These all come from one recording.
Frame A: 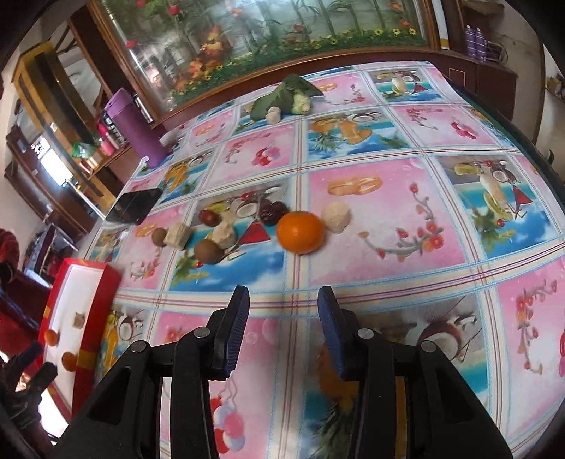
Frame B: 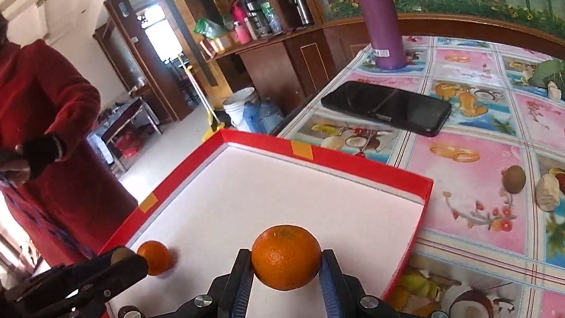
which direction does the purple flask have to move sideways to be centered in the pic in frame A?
right
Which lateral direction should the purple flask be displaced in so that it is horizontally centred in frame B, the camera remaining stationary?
left
